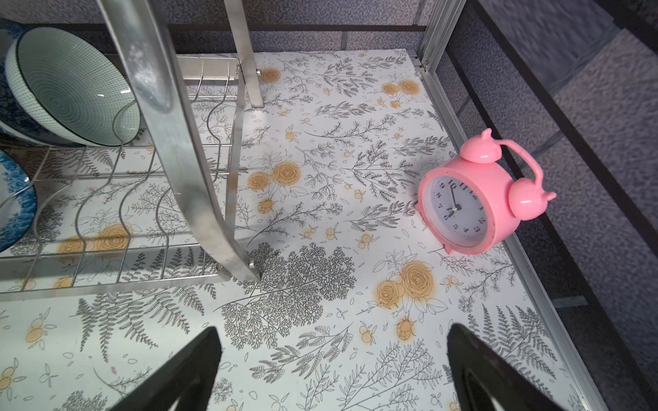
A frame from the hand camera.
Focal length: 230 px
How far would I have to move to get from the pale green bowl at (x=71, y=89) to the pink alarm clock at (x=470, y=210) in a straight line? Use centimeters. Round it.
48 cm
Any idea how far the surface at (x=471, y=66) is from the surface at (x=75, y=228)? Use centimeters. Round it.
66 cm
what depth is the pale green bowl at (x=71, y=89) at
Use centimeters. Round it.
27 cm
